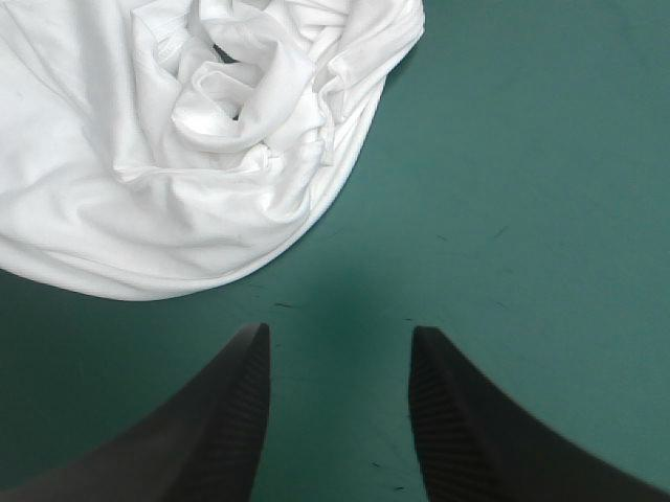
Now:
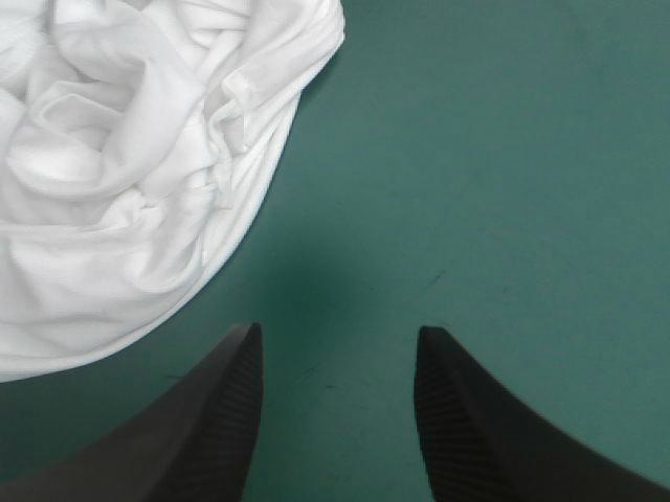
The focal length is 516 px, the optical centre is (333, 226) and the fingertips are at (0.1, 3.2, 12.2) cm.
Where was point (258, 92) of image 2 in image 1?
[355, 72]
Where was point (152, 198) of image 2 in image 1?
[276, 151]
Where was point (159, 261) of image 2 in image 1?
[281, 198]
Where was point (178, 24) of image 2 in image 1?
[290, 22]
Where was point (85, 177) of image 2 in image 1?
[225, 134]
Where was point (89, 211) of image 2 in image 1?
[226, 163]
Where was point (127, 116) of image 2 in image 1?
[262, 84]
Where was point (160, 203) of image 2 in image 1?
[282, 155]
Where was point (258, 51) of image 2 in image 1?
[356, 40]
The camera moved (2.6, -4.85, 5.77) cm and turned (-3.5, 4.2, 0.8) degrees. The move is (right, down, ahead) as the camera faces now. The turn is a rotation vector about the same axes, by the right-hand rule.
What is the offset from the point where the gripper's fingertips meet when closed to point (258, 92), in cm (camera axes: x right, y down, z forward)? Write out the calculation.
Match in image 1: (355, 72)
Lens distortion: small
With the camera's turn undone = (355, 72) rotated by (3.5, -4.2, -0.8) degrees = (315, 37)
Disparity in x = 315 - 258 = 57 px
Pixels from centre = 315 - 333 = -18 px
Depth = (focal length · move right - pixels from centre · move ahead) / disparity = (516 · 2.6 - (-18) · 5.77) / 57 = (1341.6 - (-103.86)) / 57 = 1445.46 / 57 = 25.4 cm
Right of the camera = (x - centre x) · depth / focal length = (258 - 333) · 25.4 / 516 = -3.7 cm
Down from the camera = (y - centre y) · depth / focal length = (92 - 226) · 25.4 / 516 = -6.6 cm
From the fingertips = (right, down, depth) - fingertips = (-3.7, -6.6, 25.4) - (0.1, 3.2, 12.2) = (-3.8, -9.8, 13.2) cm
Between the fingers? no
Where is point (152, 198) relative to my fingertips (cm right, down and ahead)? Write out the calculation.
Match in image 1: (276, 151)
Lens distortion: small
With the camera's turn undone = (276, 151) rotated by (3.5, -4.2, -0.8) degrees = (235, 119)
Disparity in x = 235 - 152 = 83 px
Pixels from centre = 235 - 333 = -98 px
Depth = (focal length · move right - pixels from centre · move ahead) / disparity = (516 · 2.6 - (-98) · 5.77) / 83 = (1341.6 - (-565.46)) / 83 = 1907.06 / 83 = 23.0 cm
Right of the camera = (x - centre x) · depth / focal length = (152 - 333) · 23.0 / 516 = -8.1 cm
Down from the camera = (y - centre y) · depth / focal length = (198 - 226) · 23.0 / 516 = -1.2 cm
From the fingertips = (right, down, depth) - fingertips = (-8.1, -1.2, 23.0) - (0.1, 3.2, 12.2) = (-8.2, -4.4, 10.8) cm
Between the fingers? no
